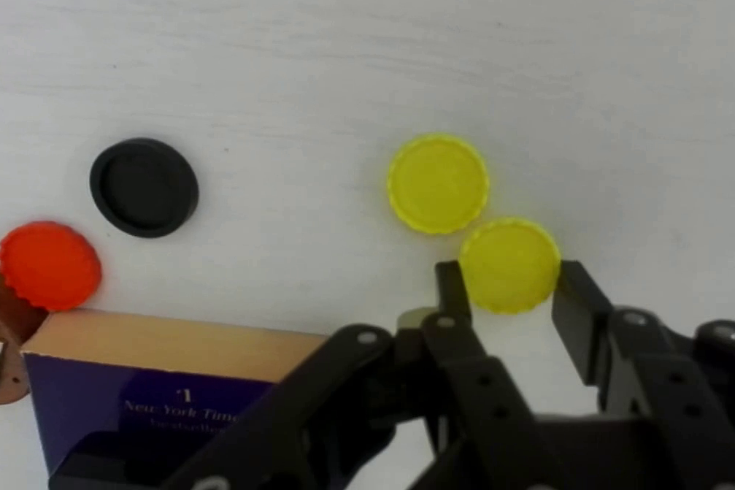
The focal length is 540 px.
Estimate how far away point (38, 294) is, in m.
0.184
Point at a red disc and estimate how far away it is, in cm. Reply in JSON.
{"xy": [50, 266], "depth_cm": 18.1}
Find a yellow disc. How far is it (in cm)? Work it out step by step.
Position in the image: (509, 285)
Endpoints: (498, 219), (525, 311)
Span in the image = √((525 − 498)² + (311 − 219)²) = 96 px
True span ≈ 3.0 cm
Depth = focal length × true span / span in the image = 540 × 3.0 / 96 = 16.9 cm
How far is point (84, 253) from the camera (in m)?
0.180
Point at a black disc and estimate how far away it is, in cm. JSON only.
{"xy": [144, 188], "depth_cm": 16.9}
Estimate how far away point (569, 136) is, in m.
0.160
